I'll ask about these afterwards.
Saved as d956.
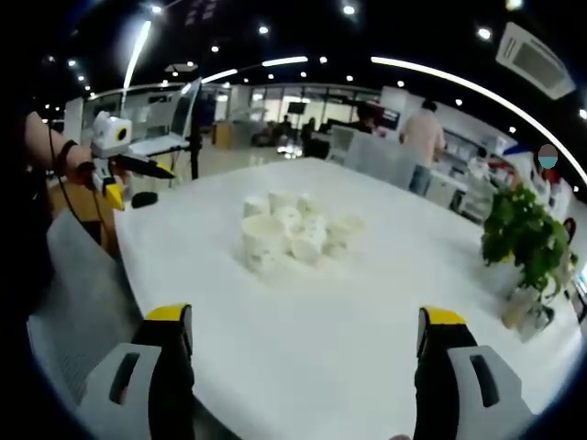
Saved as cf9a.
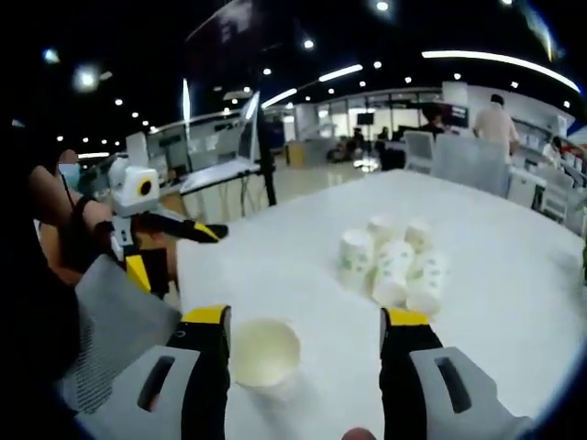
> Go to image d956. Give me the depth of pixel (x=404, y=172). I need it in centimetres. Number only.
102.7
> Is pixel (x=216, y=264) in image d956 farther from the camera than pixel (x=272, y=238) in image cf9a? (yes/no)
no
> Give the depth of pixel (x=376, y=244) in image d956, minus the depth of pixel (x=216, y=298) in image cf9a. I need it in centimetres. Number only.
17.0
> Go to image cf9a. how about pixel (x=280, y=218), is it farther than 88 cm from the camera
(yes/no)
no
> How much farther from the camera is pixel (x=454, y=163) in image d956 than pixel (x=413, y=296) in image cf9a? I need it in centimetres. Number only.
325.2
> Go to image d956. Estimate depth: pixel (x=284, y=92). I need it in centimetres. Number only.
501.5
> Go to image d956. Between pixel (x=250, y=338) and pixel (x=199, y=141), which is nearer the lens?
pixel (x=250, y=338)
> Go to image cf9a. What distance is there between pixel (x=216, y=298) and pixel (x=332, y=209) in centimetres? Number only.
42.9
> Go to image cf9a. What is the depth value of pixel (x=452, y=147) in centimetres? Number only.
78.7
